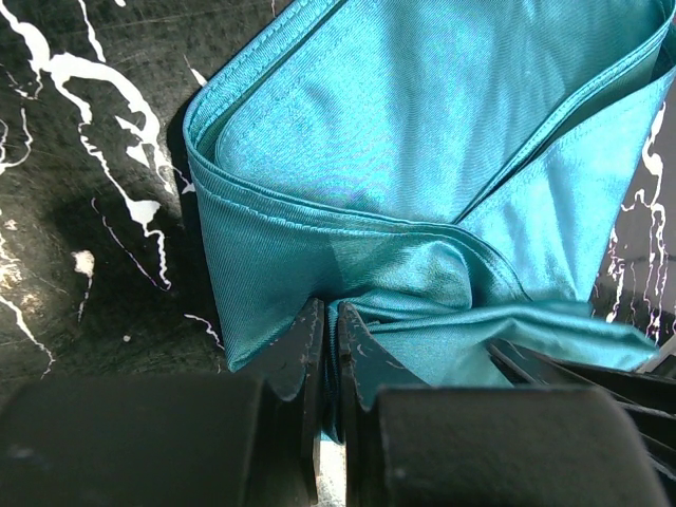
Prompt: Nearer to camera: the spot at pixel 315,327, or the spot at pixel 562,345?
Response: The spot at pixel 315,327

Prompt: Depth reading at the spot at pixel 16,123?
Response: 98 millimeters

Prompt: Now determine: the spot at pixel 495,222 or the spot at pixel 105,290, which is farther from the camera?
Response: The spot at pixel 495,222

Prompt: how far is the spot at pixel 105,290 from the spot at pixel 255,64 in real life
Response: 79 millimeters

Prompt: Guess how far the spot at pixel 7,360 is from the lens.
Response: 109 millimeters

Prompt: Quick check: how far is the spot at pixel 7,360 from the spot at pixel 495,222?
Response: 186 millimeters

Prompt: Measure the spot at pixel 16,123 to the spot at pixel 562,345, straight line.
Response: 243 millimeters

Prompt: What depth would a depth sensor at the camera report for the spot at pixel 255,64?
Response: 121 millimeters

